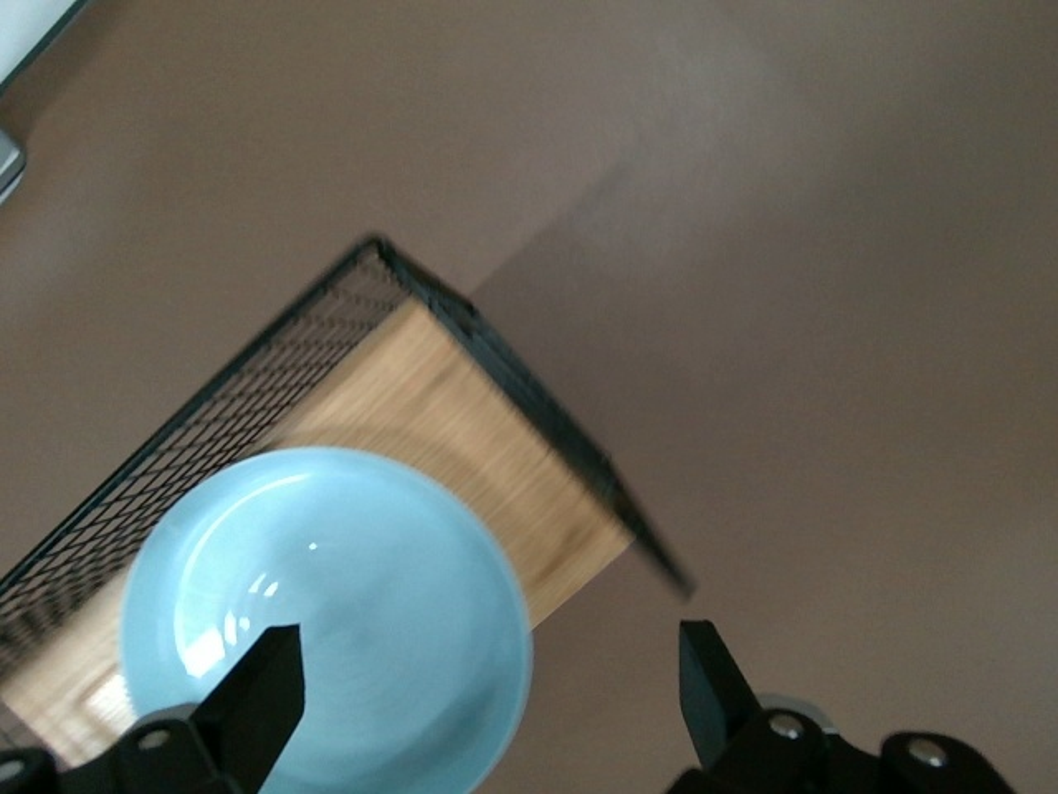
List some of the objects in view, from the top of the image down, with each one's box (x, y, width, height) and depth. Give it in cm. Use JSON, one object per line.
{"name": "black wire mesh basket", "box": [0, 237, 688, 441], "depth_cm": 26.4}
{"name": "wooden board", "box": [0, 299, 630, 465], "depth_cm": 28.9}
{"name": "light blue plate", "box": [121, 448, 411, 346], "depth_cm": 29.1}

